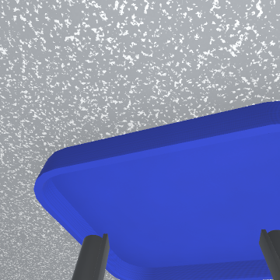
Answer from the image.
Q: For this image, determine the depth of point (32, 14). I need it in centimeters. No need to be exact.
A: roughly 10 cm
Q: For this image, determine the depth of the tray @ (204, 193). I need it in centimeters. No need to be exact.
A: roughly 15 cm
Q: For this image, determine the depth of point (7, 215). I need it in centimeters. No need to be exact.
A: roughly 20 cm
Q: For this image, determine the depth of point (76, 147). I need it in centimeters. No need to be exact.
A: roughly 14 cm
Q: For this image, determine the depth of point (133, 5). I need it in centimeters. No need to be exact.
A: roughly 10 cm
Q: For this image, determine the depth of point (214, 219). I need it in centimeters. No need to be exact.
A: roughly 16 cm
